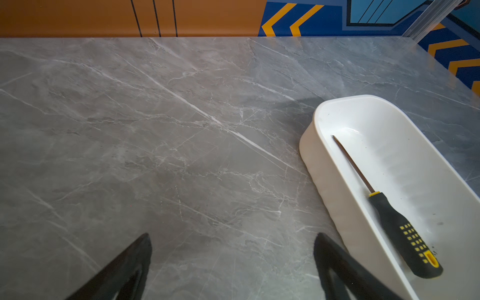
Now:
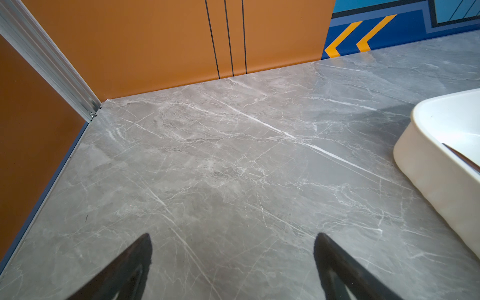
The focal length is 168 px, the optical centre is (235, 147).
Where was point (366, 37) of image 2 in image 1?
[298, 21]
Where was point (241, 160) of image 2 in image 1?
[160, 147]
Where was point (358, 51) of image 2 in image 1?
[291, 34]
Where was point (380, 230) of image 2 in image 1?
[279, 212]
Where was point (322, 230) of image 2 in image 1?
[234, 217]
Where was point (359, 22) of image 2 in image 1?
[294, 3]
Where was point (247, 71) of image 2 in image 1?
[177, 33]
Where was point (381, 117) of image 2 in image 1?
[297, 107]
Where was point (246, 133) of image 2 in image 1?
[168, 115]
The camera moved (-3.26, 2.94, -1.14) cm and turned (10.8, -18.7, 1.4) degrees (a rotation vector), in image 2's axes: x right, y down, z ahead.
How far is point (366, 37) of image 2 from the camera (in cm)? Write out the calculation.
Match in image 1: (298, 21)
Lens distortion: small, but non-square pixels can throw off triangulation
Estimated depth ≈ 42.9 cm
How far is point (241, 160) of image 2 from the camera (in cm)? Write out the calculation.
Match in image 1: (160, 147)
Lens distortion: small
With the camera's turn undone = (160, 147) rotated by (-10.8, 18.7, -1.4) degrees = (219, 179)
Shift in x = 219 - 241 = -22 px
Pixels from centre = 219 - 235 = -16 px
Depth = (focal length × move right - pixels from centre × move ahead) / shift = (168 × (-3.26) - (-16) × (-1.14)) / (-22) = (-547.68 - 18.24) / (-22) = -565.92 / (-22) = 25.7 cm
